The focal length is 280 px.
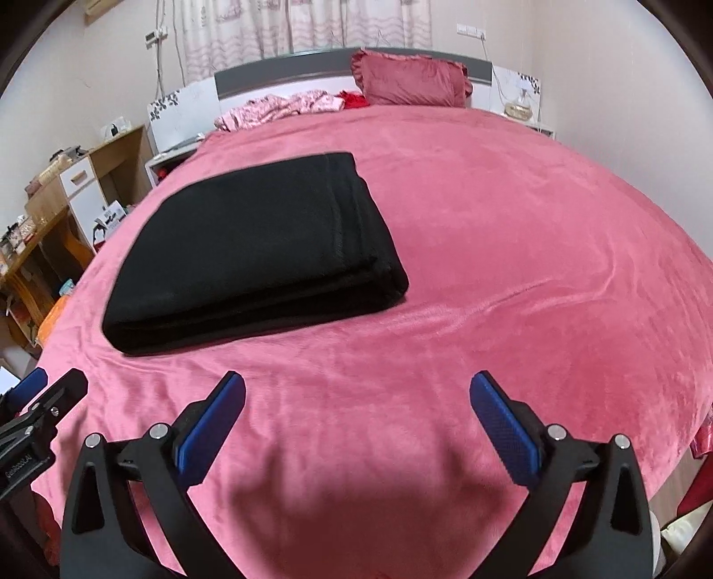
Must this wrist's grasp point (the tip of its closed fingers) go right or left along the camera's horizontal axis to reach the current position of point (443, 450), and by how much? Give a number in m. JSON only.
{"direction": "right", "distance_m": 0.048}

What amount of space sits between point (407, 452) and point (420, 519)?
0.041 metres

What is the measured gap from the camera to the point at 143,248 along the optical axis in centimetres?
19.7

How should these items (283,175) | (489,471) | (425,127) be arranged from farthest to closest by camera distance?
1. (425,127)
2. (283,175)
3. (489,471)

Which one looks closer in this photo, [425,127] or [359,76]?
[425,127]

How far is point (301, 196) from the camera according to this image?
0.219 meters

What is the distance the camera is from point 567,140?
4.045 ft

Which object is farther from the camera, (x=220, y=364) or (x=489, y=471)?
(x=220, y=364)

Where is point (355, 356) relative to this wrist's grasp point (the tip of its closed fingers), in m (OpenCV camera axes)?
(-0.002, 0.003, 0.053)

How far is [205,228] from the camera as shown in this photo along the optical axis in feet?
0.668

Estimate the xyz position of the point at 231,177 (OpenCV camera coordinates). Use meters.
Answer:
(-0.140, -0.133, 0.259)

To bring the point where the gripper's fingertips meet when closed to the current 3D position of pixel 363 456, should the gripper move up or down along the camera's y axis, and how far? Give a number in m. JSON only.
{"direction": "down", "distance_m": 0.052}

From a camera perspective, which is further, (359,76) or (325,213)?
(359,76)

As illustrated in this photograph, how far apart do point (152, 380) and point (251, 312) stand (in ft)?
0.358

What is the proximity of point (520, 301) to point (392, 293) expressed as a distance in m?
0.114

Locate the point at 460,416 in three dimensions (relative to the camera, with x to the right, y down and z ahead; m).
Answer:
(0.062, 0.072, 0.146)

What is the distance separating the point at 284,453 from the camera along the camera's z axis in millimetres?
137

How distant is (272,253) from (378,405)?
12.0 cm

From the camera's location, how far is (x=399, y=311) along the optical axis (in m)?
0.206

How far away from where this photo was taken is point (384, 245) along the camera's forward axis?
175mm

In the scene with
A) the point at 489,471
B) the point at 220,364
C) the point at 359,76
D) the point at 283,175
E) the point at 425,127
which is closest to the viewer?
the point at 489,471

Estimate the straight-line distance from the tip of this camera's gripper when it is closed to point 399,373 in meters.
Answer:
0.051

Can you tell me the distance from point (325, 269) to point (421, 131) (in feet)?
2.305

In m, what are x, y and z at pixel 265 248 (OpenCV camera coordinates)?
(-0.063, -0.034, 0.180)

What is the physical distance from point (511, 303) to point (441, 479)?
0.150 meters

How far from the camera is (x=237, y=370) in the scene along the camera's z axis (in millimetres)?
177

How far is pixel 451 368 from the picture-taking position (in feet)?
0.557
